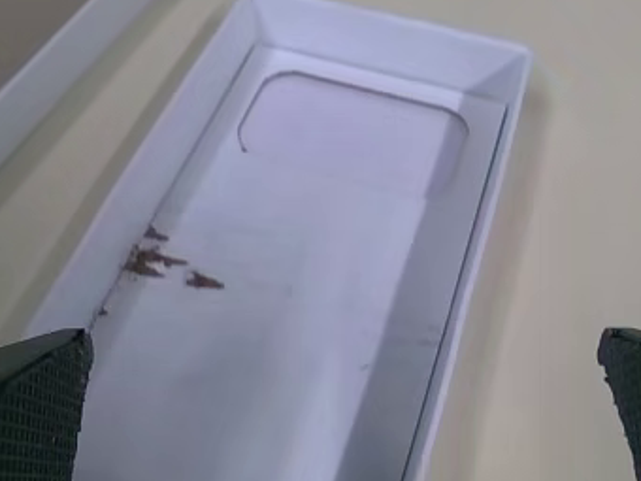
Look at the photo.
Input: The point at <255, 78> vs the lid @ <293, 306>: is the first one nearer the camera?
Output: No
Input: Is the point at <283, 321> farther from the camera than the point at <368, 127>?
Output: No
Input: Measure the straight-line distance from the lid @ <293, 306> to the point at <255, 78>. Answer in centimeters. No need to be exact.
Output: 9 cm
